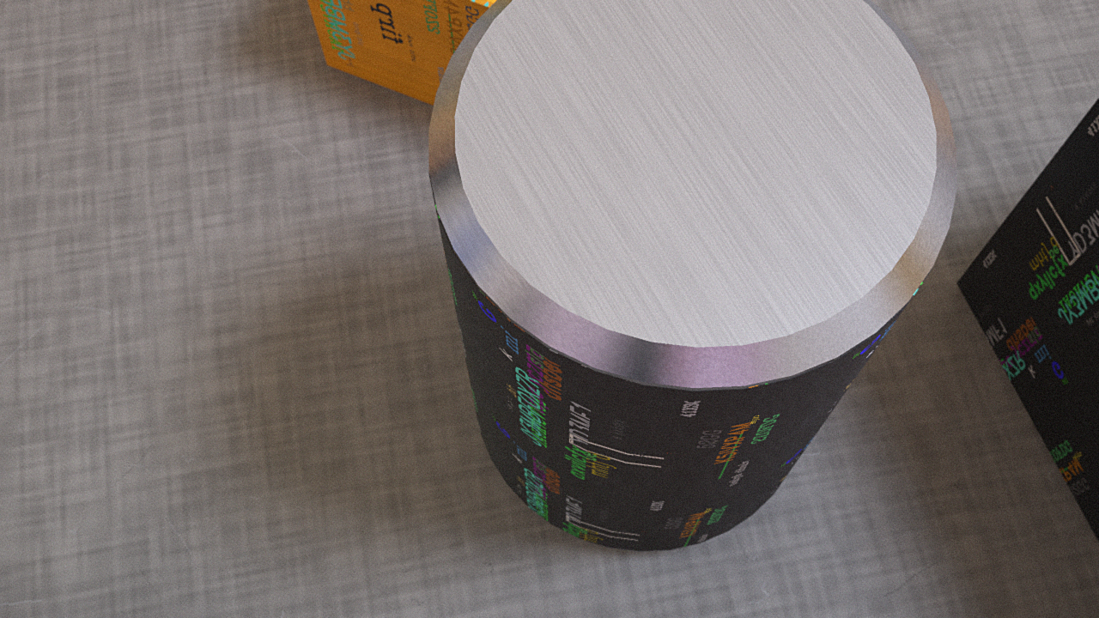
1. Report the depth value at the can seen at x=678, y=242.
The can seen at x=678, y=242 sits about 14.9 cm away.
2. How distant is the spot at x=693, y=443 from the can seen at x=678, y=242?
Somewhere around 3.4 cm.
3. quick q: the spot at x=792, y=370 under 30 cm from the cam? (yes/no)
Yes
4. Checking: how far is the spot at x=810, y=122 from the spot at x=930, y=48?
My estimate is 15.7 cm.
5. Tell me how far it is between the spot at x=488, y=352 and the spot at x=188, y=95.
Approximately 15.5 cm.
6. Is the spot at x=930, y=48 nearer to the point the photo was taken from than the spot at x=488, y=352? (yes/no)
No
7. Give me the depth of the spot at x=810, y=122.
Around 15.7 cm.
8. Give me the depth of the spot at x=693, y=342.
Close to 14.4 cm.
